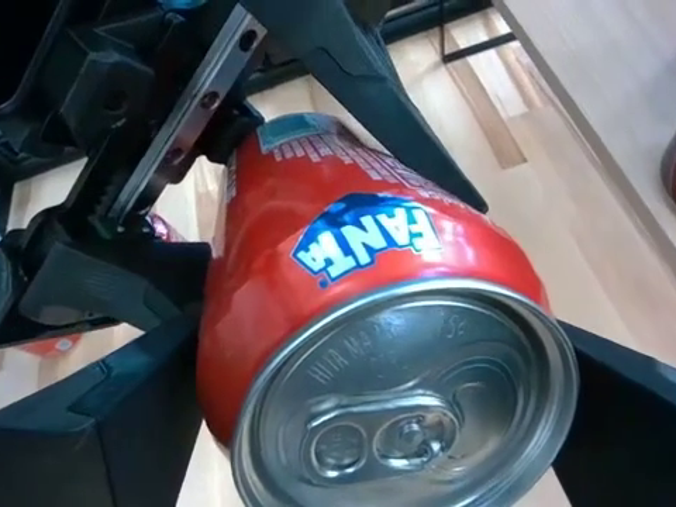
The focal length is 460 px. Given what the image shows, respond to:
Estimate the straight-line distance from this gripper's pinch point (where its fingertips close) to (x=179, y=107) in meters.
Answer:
0.08

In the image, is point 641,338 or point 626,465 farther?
point 641,338

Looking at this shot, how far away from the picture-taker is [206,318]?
0.261 feet

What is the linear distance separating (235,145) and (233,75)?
0.077 feet

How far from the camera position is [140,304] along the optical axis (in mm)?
127

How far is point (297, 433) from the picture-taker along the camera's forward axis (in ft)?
0.23

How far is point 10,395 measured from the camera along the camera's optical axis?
406 mm

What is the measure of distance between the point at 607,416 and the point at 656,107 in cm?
21.2

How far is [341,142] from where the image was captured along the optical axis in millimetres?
108

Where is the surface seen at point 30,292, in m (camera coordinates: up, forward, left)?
(-0.011, 0.123, 0.085)

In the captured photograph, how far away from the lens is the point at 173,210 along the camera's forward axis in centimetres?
46.4

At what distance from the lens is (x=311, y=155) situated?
0.331 feet

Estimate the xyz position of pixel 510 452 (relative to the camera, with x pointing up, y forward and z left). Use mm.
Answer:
(-35, 81, -30)

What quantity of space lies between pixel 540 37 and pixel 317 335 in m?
0.27

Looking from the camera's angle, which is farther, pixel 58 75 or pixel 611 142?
pixel 611 142

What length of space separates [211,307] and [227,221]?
2.5cm

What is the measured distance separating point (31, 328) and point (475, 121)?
39.1cm

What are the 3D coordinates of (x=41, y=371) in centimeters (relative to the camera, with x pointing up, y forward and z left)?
(-10.7, 40.9, 27.0)

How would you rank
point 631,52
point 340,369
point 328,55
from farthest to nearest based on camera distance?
point 631,52
point 328,55
point 340,369

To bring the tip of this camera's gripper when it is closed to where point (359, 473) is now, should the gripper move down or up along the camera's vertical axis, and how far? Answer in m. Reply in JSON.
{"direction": "down", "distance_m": 0.020}

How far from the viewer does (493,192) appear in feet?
1.28

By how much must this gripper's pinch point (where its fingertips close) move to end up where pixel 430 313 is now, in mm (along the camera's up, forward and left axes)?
(9, -43, -5)

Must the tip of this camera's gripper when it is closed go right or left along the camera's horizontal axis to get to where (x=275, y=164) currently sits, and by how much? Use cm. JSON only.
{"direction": "left", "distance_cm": 2.2}

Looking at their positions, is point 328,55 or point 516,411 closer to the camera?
point 516,411

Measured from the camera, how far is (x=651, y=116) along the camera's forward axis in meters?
0.22

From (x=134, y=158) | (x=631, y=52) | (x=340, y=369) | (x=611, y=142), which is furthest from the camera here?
(x=631, y=52)

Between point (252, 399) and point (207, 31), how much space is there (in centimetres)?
10.3
